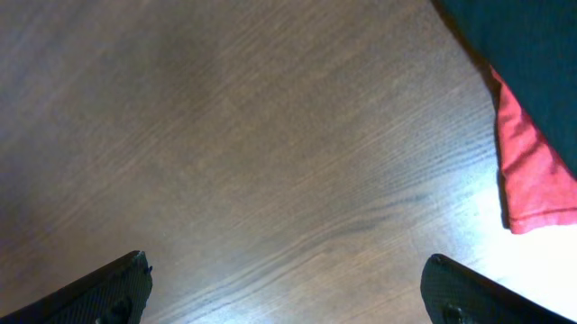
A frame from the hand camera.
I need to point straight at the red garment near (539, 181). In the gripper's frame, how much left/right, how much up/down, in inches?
7.8 in to the right, 1.5 in down.
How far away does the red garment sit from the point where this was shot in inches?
Roughly 8.9 in.
